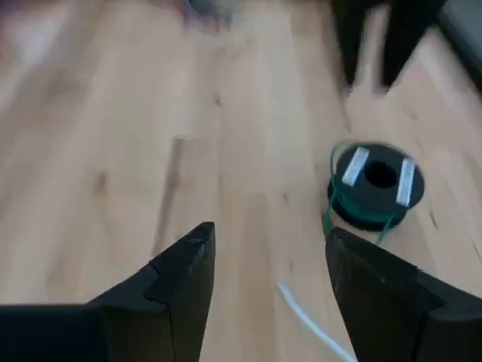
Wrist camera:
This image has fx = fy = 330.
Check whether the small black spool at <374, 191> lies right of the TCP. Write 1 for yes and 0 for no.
1
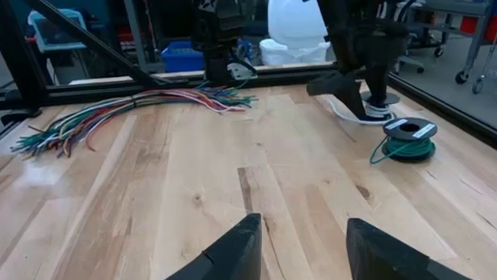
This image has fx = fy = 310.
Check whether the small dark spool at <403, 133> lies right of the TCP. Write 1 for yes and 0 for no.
1
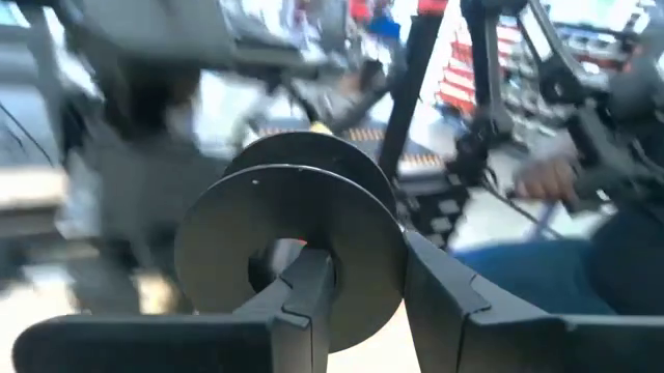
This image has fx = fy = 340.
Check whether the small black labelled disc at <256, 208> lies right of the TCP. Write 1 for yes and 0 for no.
0
